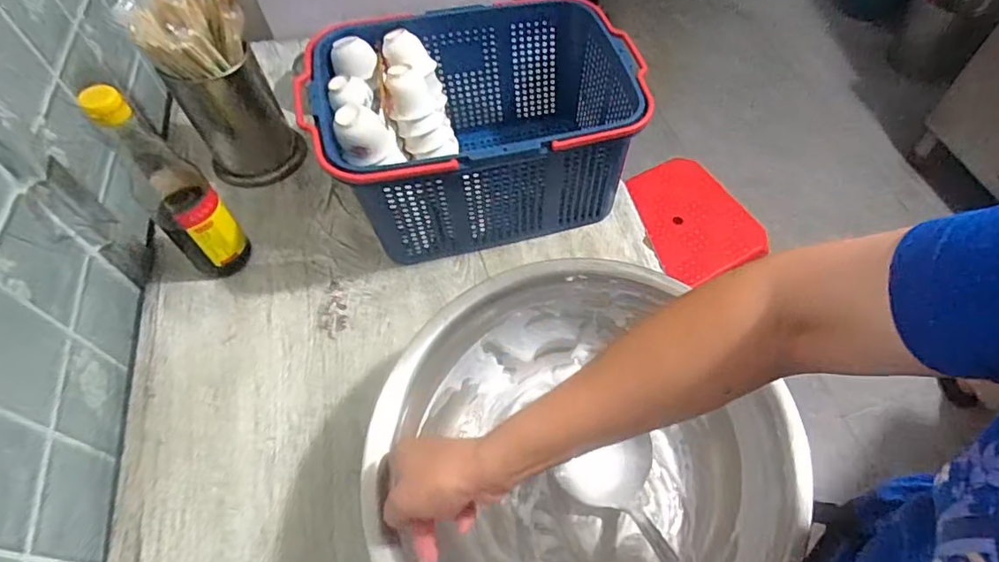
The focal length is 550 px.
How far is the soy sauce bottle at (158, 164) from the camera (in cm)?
55.9
